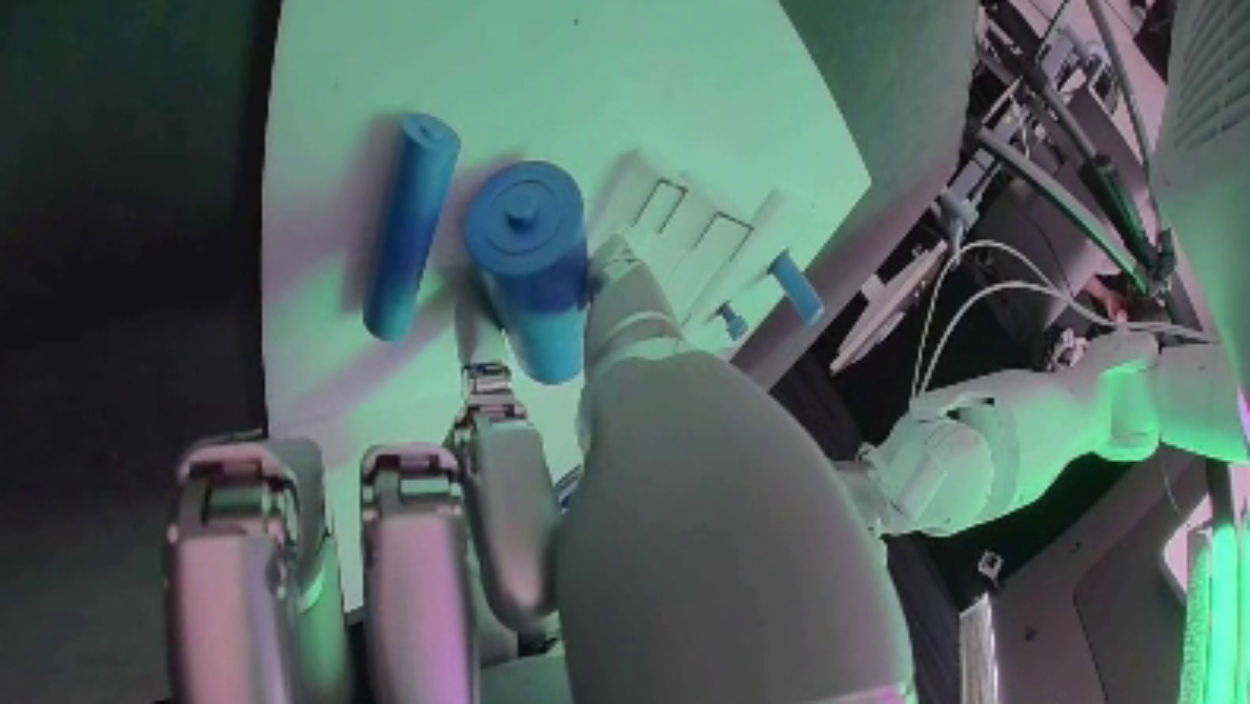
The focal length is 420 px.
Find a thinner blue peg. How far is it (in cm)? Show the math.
Location: (411, 222)
Opposite edges: (382, 339), (434, 118)
Apparent size = √((434 - 382)² + (339 - 118)²) = 227 px
Physical size ≈ 4.9 cm
Distance from the camera = focal length × physical size / apparent size = 420 × 4.9 / 227 = 9.1 cm
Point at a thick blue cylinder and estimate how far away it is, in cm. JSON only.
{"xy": [531, 263], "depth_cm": 10.5}
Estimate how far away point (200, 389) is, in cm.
9.7
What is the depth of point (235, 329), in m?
0.09
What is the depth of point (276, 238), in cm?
8.3
